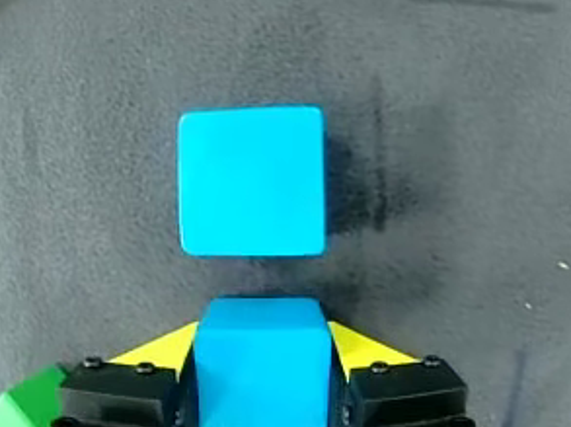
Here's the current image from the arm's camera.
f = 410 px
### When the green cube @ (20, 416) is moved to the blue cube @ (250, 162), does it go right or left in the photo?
Right.

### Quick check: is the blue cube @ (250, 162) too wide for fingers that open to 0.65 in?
Yes.

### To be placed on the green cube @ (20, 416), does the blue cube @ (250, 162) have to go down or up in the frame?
Down.

